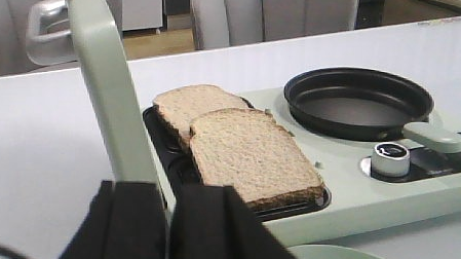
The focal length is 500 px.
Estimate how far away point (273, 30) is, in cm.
147.9
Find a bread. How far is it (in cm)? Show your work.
Position in the image: (242, 151)
Endpoints: (197, 168), (298, 148)
Size in pixels = √((298 − 197)² + (168 − 148)²) = 103 px
True size ≈ 10.1 cm
Depth = focal length × true size / size in pixels = 500 × 10.1 / 103 = 49.0 cm
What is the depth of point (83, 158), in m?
0.641
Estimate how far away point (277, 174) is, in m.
0.462
